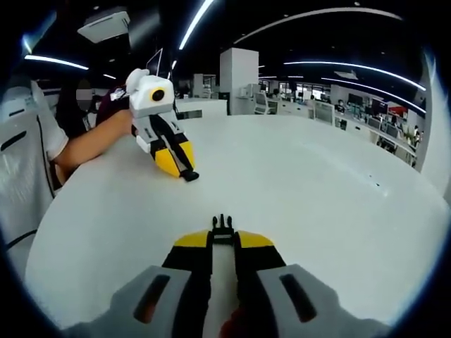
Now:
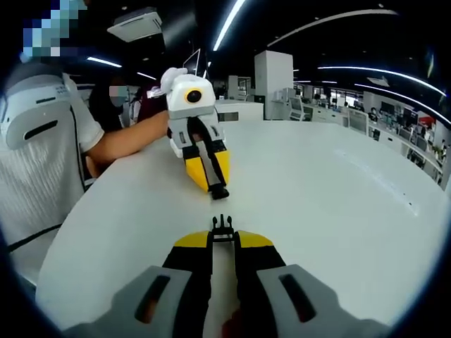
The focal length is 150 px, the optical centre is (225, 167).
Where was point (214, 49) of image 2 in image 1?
[180, 48]
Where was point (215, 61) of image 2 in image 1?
[180, 60]
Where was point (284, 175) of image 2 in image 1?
[235, 164]
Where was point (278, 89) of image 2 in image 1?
[243, 85]
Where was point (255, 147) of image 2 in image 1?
[210, 141]
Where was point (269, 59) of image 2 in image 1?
[235, 56]
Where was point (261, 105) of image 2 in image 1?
[225, 101]
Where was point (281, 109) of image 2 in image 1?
[246, 104]
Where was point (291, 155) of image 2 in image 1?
[245, 146]
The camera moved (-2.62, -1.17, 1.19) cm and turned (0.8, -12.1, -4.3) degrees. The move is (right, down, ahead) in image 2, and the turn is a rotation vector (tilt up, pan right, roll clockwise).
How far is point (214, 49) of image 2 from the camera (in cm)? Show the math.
Match in image 1: (180, 48)
Lens distortion: too large to triangulate
Estimated depth ≈ 377.1 cm
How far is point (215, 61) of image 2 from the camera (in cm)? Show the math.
Match in image 1: (180, 60)
Lens distortion: too large to triangulate
Estimated depth ≈ 453.4 cm
